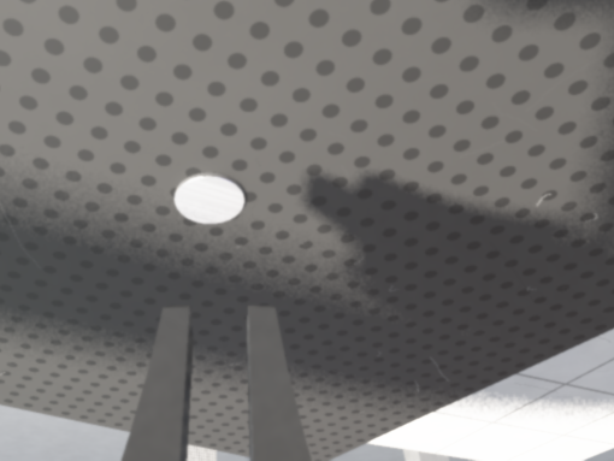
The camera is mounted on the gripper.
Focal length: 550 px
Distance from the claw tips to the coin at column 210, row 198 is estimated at 6.8 cm.
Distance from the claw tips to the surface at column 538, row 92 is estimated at 10.8 cm.
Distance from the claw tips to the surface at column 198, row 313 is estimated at 12.1 cm.
